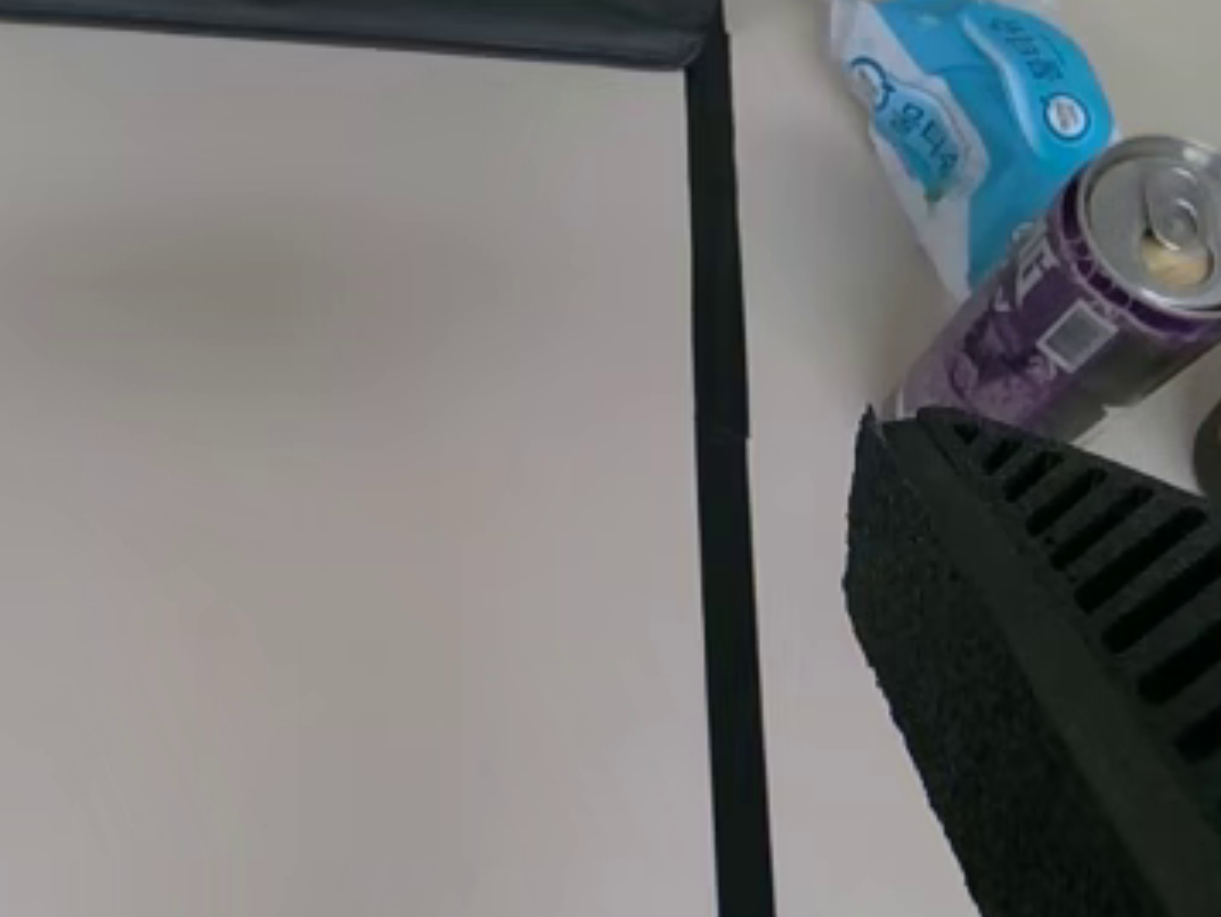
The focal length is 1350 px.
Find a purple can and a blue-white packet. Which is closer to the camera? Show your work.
Purple can: pixel (1150, 261), depth ≈ 33.9 cm
Blue-white packet: pixel (983, 100), depth ≈ 47.2 cm
Comparison: 33.9 < 47.2
Closer to the camera: purple can
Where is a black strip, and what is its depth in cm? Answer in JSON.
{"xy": [716, 254], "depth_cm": 49.9}
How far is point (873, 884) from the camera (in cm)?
41.0
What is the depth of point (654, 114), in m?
0.523
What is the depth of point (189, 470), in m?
0.449
